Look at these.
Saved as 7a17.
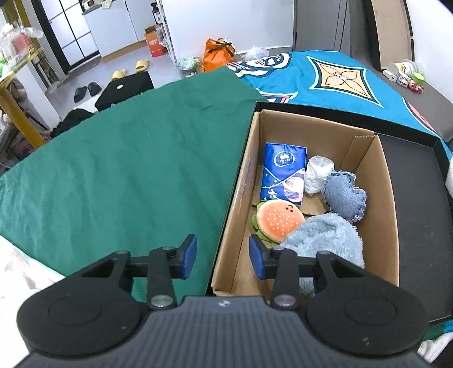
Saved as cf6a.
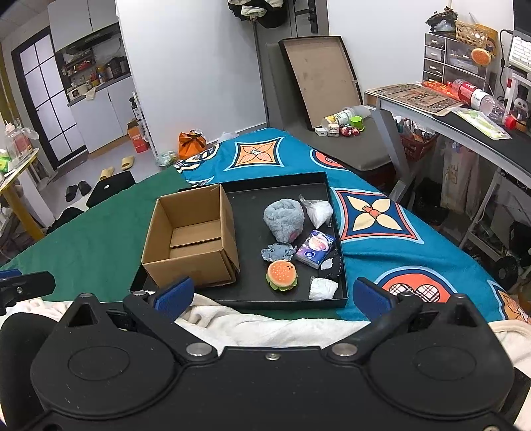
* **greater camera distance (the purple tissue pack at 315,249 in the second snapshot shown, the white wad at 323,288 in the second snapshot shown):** the purple tissue pack
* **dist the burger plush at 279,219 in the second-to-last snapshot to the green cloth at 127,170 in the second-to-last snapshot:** 25 centimeters
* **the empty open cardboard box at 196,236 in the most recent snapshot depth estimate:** 50 centimeters
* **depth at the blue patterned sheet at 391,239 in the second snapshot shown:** 44 centimeters
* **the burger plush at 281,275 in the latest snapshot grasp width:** 5 centimeters
